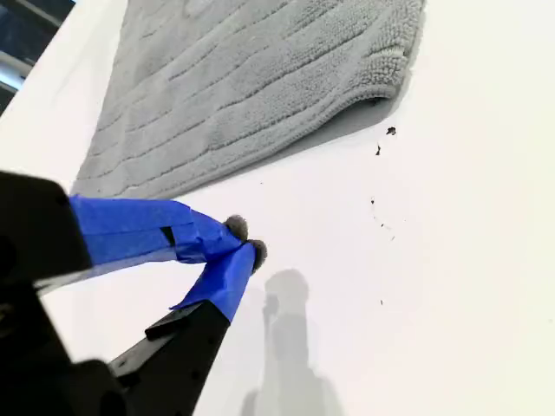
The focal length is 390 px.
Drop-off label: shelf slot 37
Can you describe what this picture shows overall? A gripper with blue tape on its dark fingers reaches over a white surface. A grey cloth with ridged lines lies near the top, and a few small dark specks are scattered on the surface to its right. The gripper casts a soft shadow below its tips.
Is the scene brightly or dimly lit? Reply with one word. Brightly
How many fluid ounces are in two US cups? 16 fluid ounces
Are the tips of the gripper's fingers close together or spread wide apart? Close together
Distance from camera to the towel at (252, 78) minus distance to pixel (336, 130): what is it? Roughly 0.055 metres farther from the camera.
need distance the towel at (252, 78) to pixel (312, 122) Around 0.070 metres.
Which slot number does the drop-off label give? The drop-off label gives slot 37.
